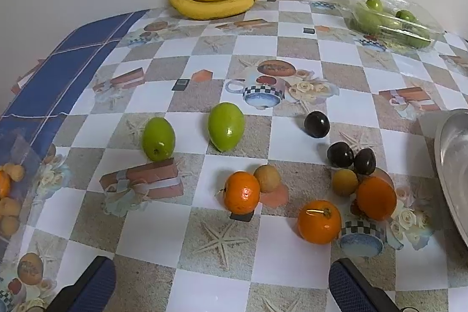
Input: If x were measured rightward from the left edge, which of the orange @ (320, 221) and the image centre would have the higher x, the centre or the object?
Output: the object
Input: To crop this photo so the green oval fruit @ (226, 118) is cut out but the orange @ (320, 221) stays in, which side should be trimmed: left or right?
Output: left
